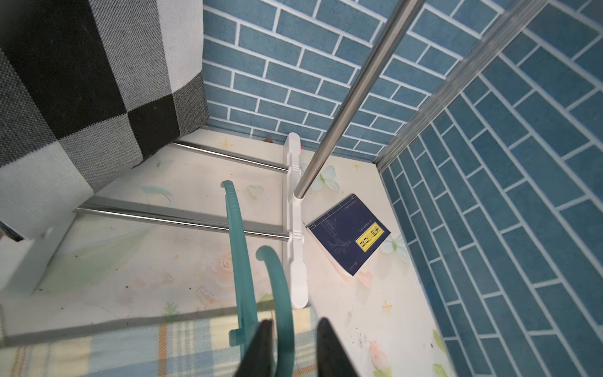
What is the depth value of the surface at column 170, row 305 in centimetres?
31.2
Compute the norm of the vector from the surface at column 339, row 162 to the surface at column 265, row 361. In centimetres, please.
57.8
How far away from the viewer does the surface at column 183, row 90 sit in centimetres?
30.6
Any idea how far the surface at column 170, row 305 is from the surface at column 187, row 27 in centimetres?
35.5
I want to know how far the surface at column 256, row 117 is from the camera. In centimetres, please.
52.9
